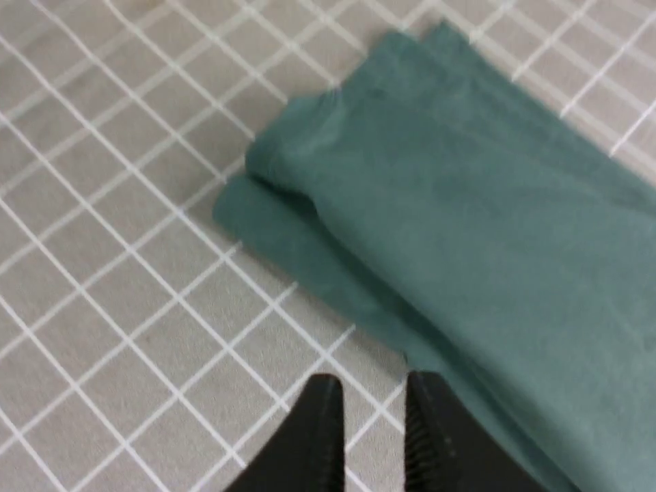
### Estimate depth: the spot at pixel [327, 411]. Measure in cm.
9.8 centimetres

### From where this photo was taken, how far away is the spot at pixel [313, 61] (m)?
0.561 metres

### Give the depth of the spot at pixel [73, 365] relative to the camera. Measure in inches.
16.4 inches

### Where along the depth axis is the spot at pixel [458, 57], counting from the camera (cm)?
55.7 centimetres

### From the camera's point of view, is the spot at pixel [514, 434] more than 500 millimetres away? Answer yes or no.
no

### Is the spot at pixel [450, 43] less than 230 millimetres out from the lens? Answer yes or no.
no

